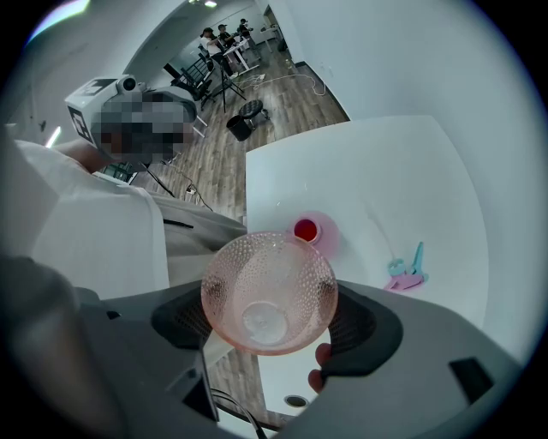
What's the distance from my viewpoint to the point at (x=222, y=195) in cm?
151.3 cm.
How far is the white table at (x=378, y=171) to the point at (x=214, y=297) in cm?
35.4 cm.
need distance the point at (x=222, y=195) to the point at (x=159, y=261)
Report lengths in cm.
149.4 cm.
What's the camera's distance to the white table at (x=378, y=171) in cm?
23.4 cm.
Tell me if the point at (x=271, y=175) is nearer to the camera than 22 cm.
Nope.
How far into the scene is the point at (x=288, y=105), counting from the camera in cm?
143.3 cm.
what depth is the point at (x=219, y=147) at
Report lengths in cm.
177.5 cm.
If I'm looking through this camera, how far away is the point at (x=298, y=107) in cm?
136.1 cm.
